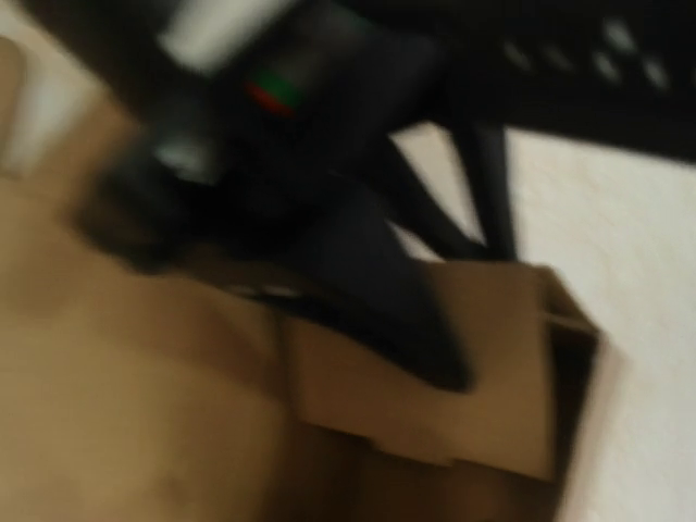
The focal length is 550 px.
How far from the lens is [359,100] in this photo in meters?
0.10

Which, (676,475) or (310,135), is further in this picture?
(676,475)

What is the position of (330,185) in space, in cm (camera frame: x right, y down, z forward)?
(-0.2, -1.3, 9.3)

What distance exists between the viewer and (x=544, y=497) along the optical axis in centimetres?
14.1

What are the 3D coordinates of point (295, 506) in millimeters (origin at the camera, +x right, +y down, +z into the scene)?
(-19, 98, 211)

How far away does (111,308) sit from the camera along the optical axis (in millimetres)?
176

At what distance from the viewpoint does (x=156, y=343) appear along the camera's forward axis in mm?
184

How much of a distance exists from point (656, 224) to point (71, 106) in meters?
0.38

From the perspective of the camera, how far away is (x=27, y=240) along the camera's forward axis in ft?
0.53

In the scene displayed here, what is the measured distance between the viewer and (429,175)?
0.26 meters

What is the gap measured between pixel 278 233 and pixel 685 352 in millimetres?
428

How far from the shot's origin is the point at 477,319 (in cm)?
14.4

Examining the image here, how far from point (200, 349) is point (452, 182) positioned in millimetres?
143

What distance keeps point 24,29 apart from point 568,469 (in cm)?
21.3

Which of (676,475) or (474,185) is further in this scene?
(676,475)

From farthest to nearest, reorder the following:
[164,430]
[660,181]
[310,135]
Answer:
[660,181], [164,430], [310,135]

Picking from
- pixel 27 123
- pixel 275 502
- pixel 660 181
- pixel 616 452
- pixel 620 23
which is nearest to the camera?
pixel 620 23

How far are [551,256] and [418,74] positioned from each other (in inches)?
9.04

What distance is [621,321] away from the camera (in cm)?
34.5

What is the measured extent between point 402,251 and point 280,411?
0.399 feet

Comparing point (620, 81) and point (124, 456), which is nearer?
point (620, 81)

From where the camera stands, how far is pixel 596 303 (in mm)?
329

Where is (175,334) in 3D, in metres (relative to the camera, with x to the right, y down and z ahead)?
(-0.058, 0.025, 0.187)
